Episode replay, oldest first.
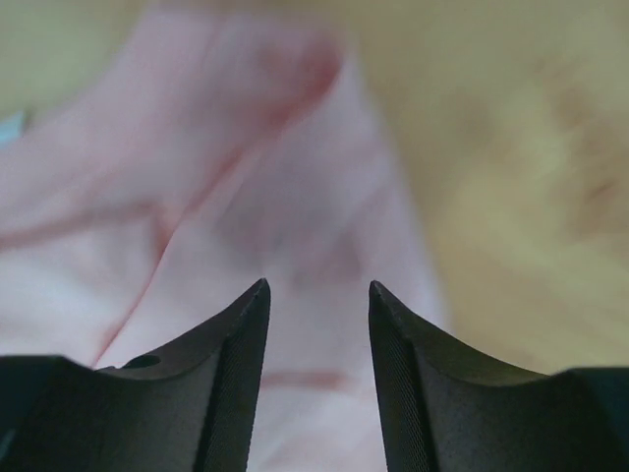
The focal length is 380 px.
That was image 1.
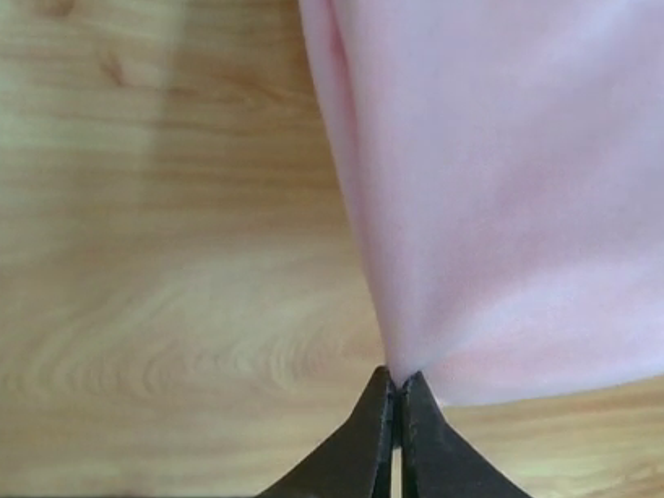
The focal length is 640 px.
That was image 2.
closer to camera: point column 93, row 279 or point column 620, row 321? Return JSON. {"result": "point column 620, row 321"}
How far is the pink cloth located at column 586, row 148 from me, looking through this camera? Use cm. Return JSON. {"result_cm": 18.8}
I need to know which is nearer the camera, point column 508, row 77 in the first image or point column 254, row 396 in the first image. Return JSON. {"result": "point column 254, row 396 in the first image"}
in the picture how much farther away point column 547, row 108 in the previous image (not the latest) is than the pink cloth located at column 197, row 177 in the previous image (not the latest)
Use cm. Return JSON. {"result_cm": 3.2}
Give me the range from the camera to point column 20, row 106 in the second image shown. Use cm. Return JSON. {"result_cm": 17.9}
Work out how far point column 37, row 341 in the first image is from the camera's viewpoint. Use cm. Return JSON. {"result_cm": 15.2}
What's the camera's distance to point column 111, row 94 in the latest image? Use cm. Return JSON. {"result_cm": 18.7}
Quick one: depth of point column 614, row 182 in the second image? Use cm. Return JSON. {"result_cm": 18.6}
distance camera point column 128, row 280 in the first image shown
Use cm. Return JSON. {"result_cm": 15.2}
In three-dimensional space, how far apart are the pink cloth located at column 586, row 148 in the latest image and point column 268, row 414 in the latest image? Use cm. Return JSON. {"result_cm": 14.4}
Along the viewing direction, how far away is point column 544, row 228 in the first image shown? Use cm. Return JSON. {"result_cm": 20.8}
